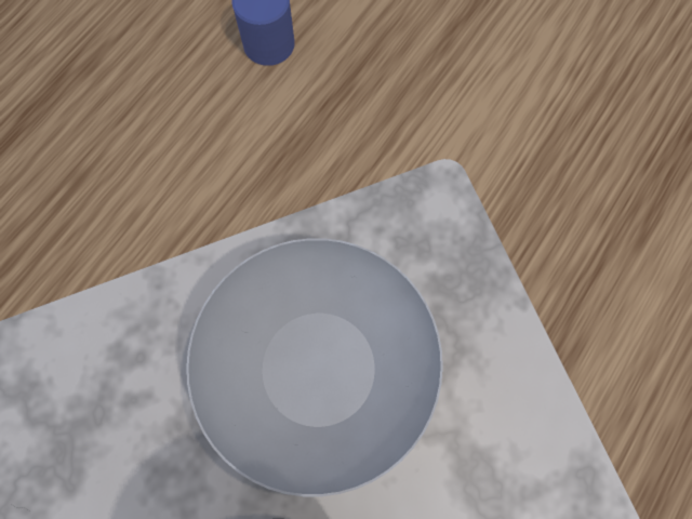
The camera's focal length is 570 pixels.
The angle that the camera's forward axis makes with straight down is 17 deg.
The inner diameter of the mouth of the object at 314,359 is 11.7 cm.
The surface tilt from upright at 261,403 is 45 deg.
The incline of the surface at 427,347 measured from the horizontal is 62 deg.
